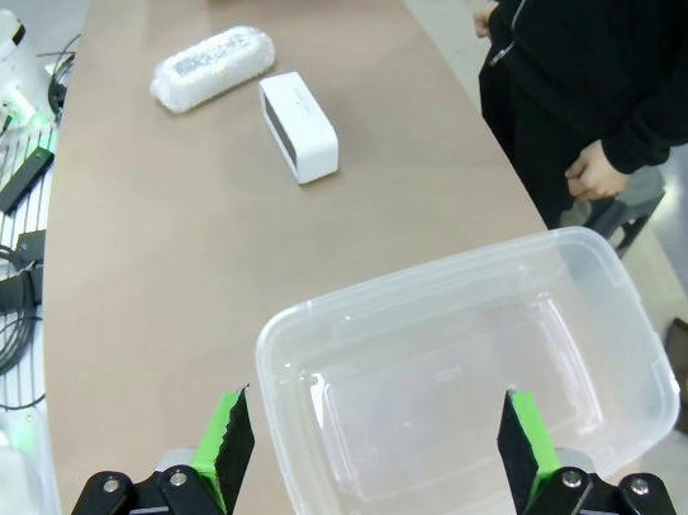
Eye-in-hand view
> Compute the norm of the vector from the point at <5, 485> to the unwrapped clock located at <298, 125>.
58.7 centimetres.
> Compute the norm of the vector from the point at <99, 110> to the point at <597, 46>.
71.6 centimetres.
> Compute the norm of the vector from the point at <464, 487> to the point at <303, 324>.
21.2 centimetres.
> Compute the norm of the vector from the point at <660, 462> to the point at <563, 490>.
159.2 centimetres.
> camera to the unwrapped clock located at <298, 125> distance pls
48.1 centimetres.
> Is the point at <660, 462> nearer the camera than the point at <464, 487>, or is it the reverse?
The point at <464, 487>.
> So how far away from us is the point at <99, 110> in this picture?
60.8 centimetres.
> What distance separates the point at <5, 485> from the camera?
42.7 centimetres.
